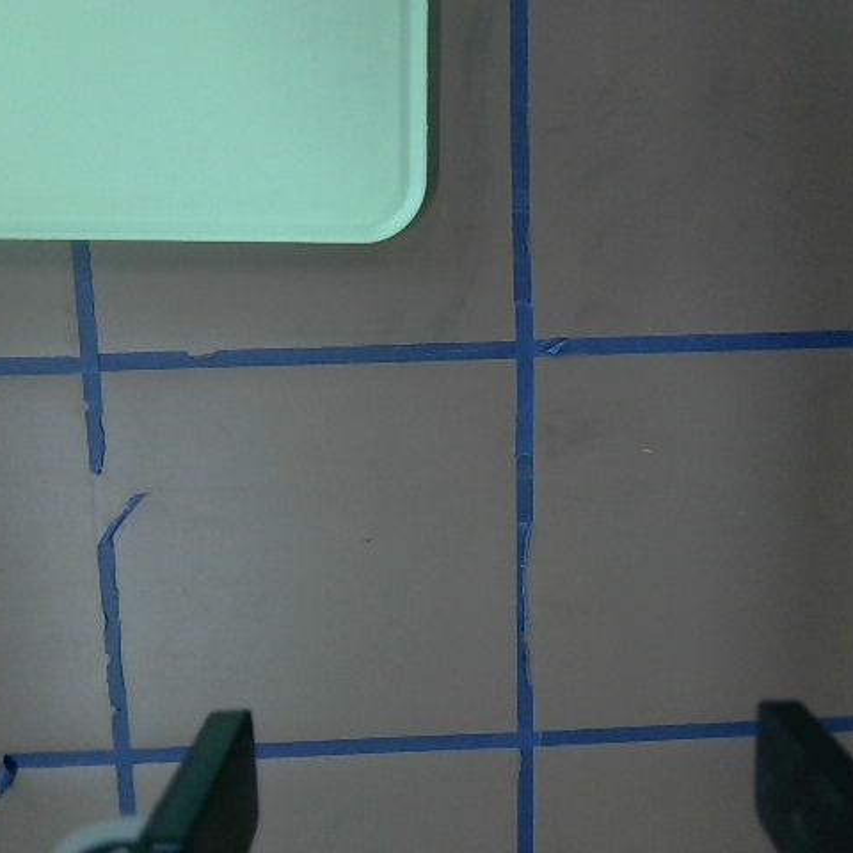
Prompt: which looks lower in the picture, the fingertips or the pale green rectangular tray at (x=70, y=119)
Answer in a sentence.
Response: In the picture, the fingertips appear lower than the pale green rectangular tray at (x=70, y=119).

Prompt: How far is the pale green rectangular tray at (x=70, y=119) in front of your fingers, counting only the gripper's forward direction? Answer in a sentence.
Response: Along the gripper's pointing direction, the pale green rectangular tray at (x=70, y=119) lies ahead of the fingertips by 11.7 in.

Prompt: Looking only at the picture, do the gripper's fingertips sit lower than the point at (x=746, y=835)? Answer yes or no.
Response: No.

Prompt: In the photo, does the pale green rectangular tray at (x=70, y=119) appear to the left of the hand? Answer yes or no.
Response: yes

